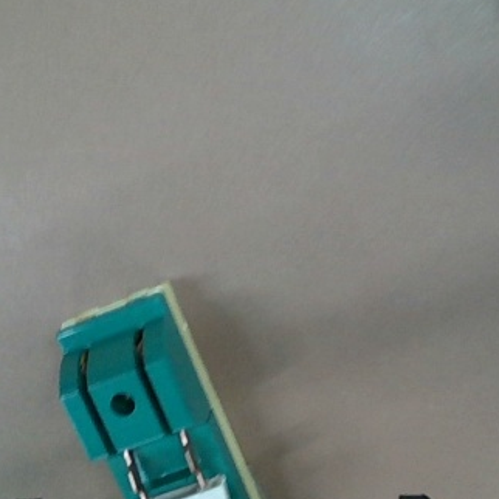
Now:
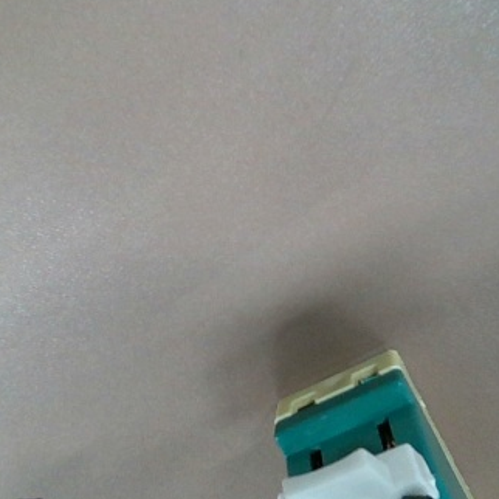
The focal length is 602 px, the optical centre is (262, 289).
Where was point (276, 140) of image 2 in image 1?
[86, 102]
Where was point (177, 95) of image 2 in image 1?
[9, 55]
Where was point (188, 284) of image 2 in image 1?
[4, 211]
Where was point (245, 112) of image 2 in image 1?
[63, 76]
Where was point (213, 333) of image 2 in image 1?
[22, 255]
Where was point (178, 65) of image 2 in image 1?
[12, 31]
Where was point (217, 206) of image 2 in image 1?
[34, 150]
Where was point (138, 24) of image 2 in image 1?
out of view
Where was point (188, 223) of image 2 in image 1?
[8, 161]
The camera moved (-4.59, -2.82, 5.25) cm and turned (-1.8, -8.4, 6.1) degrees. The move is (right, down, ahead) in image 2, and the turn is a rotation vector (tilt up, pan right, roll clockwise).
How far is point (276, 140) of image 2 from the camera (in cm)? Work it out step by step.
Same point in image 1: (86, 102)
Lens distortion: small
Corrected for the turn = (86, 102) rotated by (1.8, 8.4, -6.1) degrees = (158, 102)
Disparity in x = 158 - 276 = -118 px
Pixels from centre = 158 - 262 = -104 px
Depth = (focal length * move right - pixels from centre * move ahead) / disparity = (602 * (-4.59) - (-104) * 5.25) / (-118) = (-2763.18 - (-546)) / (-118) = -2217.18 / (-118) = 18.8 cm
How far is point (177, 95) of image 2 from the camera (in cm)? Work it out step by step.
Same point in image 1: (9, 55)
Lens distortion: small
Corrected for the turn = (9, 55) rotated by (1.8, 8.4, -6.1) degrees = (82, 68)
Disparity in x = 82 - 177 = -95 px
Pixels from centre = 82 - 262 = -180 px
Depth = (focal length * move right - pixels from centre * move ahead) / disparity = (602 * (-4.59) - (-180) * 5.25) / (-95) = (-2763.18 - (-945)) / (-95) = -1818.18 / (-95) = 19.1 cm
